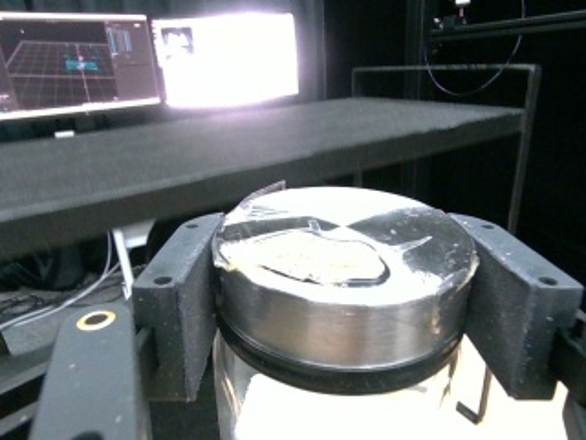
### Estimate the distance between the camera and the spot at pixel (370, 378). [cm] Round it. Number only.
7

### How do the spot at pixel (171, 376) and the spot at pixel (46, 65) compare, which is closer to the camera?
spot at pixel (171, 376)

### is the spot at pixel (385, 321) further away than 9 cm from cam
Write 1 for yes and 0 for no.
0

### Please tell me the depth of the spot at pixel (163, 44) as seen from the camera. [cm] Round it. Number only.
184

### Would you say the spot at pixel (438, 272) lies more than 3.1 cm from where the camera is? Write 1 for yes and 0 for no.
1

### Depth to the spot at pixel (169, 19), please. [cm] Round it. Number only.
182

### what's the real distance the spot at pixel (46, 65) to the spot at pixel (169, 19)
[cm] Round it. Number only.
56

### For the log: distance between the spot at pixel (171, 376) and the spot at pixel (385, 321), in cm? Round it. Number only.
4

